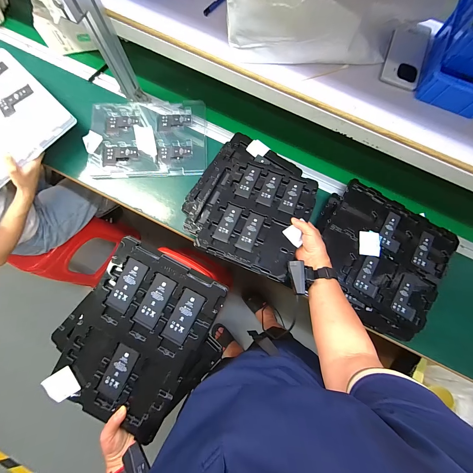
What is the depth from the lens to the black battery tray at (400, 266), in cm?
61.7
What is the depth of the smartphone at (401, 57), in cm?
47.8
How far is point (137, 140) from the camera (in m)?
0.672
